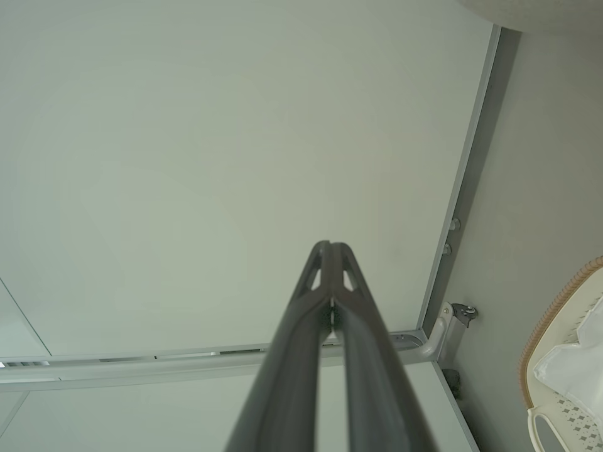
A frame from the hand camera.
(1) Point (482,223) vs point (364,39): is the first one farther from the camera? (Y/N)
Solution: Y.
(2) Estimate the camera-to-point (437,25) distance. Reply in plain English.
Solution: I'd say 57.2 centimeters.
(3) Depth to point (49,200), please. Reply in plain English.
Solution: It's 72.0 centimeters away.
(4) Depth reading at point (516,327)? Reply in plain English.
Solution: 64.7 centimeters.
